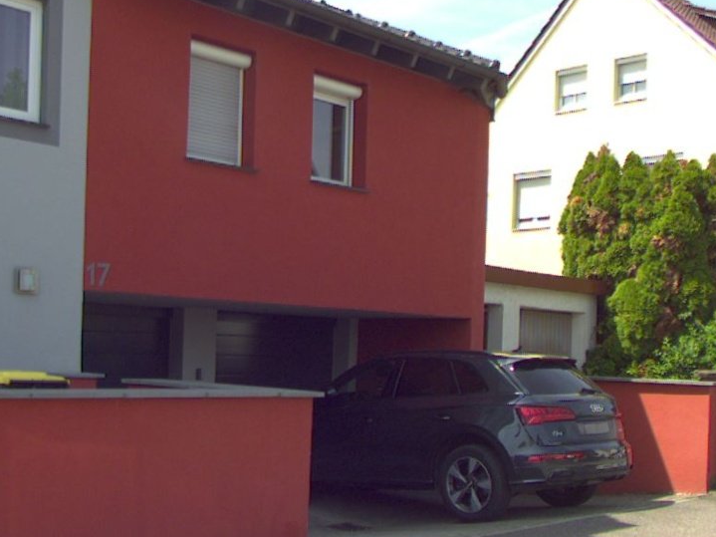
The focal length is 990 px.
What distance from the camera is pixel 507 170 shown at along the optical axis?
89.4 ft

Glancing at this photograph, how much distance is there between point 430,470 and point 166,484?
475cm

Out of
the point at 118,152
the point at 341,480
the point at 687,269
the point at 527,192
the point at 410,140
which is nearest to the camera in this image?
the point at 118,152

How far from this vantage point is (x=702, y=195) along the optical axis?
18388 millimetres

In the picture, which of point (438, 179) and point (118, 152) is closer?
point (118, 152)

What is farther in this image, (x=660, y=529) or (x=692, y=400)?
(x=692, y=400)

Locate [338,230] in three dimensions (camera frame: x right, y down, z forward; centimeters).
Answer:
(-25, -41, 1128)

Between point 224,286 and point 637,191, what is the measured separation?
1077 cm

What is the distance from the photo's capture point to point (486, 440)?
9995 millimetres

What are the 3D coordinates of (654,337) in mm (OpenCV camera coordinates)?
(5020, 1181, 18063)

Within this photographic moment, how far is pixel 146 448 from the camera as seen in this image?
5723 mm

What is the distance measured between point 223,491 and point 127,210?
3785mm

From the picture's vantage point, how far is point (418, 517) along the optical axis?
1083 cm

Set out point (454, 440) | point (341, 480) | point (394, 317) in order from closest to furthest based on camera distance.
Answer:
point (454, 440)
point (341, 480)
point (394, 317)

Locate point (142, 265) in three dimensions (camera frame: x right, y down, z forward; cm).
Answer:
(-205, -4, 923)

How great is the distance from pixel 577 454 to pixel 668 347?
29.8 ft

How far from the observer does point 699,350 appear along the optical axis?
17645 mm

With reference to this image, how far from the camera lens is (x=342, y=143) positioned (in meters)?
11.9

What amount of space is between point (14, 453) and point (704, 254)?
49.4 ft

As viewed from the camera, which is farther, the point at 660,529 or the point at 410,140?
the point at 410,140

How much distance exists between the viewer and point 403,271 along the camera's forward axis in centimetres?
1211

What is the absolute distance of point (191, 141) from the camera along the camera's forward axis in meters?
10.0

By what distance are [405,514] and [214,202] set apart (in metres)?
4.01
